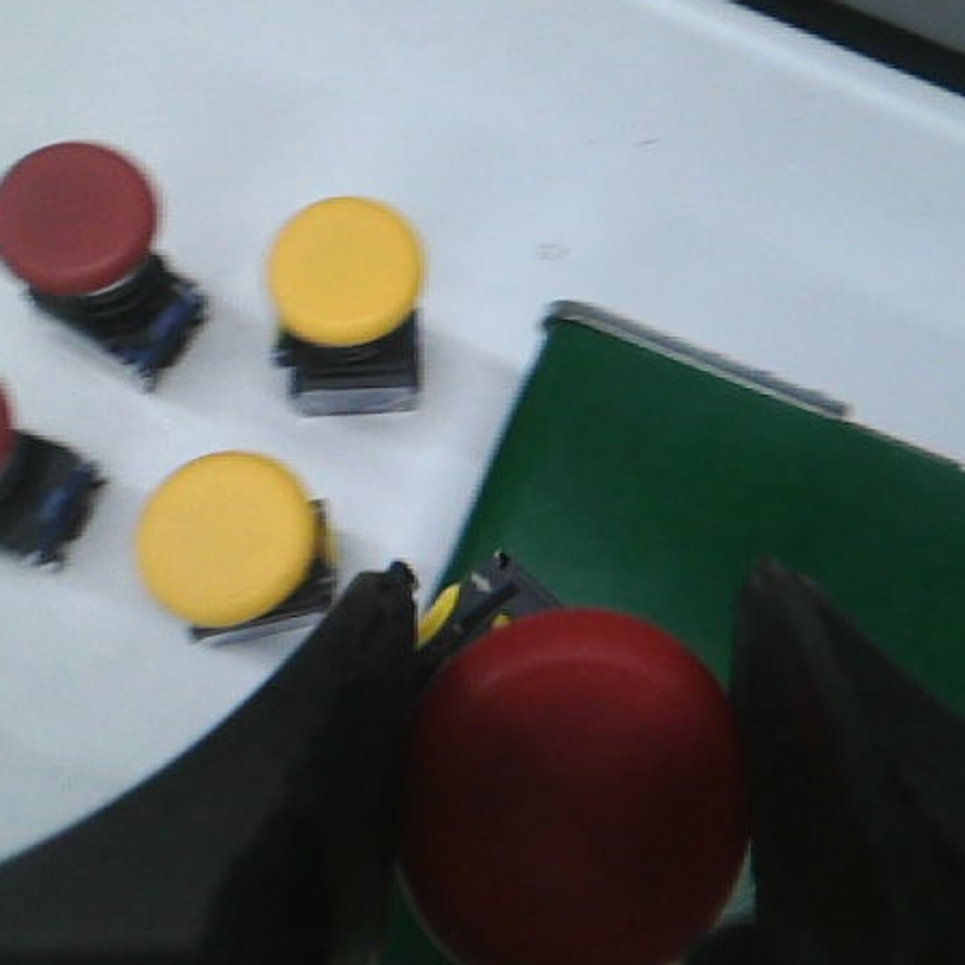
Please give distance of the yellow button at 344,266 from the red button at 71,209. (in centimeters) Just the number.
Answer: 6.4
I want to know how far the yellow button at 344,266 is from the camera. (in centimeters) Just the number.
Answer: 25.4
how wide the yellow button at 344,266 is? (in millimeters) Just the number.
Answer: 36
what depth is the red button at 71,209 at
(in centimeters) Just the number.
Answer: 24.9
